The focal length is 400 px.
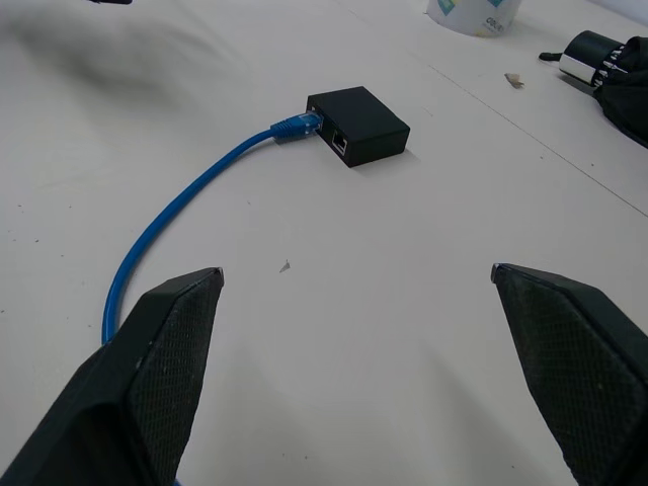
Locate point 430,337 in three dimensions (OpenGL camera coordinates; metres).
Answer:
(0.050, -0.043, -0.178)

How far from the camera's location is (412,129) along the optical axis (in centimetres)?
30.1

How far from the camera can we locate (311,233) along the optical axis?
0.213 m

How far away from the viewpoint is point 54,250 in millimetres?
184

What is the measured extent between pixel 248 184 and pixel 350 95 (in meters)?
0.103

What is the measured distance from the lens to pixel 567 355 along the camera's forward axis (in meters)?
0.073

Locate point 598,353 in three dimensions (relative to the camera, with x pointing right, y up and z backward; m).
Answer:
(0.046, -0.019, -0.065)

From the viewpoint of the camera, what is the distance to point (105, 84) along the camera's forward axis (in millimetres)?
276

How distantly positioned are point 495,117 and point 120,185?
0.293 meters

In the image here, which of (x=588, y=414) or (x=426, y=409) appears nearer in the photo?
(x=588, y=414)

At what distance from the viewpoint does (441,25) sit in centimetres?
45.4

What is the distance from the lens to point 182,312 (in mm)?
76

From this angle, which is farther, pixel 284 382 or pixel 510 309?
pixel 284 382

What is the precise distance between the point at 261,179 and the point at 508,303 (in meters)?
0.168

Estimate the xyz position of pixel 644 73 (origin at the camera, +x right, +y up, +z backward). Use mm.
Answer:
(278, 144, -337)

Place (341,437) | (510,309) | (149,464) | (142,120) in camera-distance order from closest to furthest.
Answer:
(149,464)
(510,309)
(341,437)
(142,120)

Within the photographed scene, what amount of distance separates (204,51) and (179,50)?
1.9 centimetres

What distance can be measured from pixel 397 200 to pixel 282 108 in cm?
11.3

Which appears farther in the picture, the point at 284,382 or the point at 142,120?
the point at 142,120

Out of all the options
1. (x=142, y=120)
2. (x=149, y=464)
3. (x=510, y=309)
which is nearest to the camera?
(x=149, y=464)

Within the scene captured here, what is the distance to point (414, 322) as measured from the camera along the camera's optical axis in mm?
183

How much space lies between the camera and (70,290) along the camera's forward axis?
17.2 centimetres

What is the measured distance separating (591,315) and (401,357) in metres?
0.109
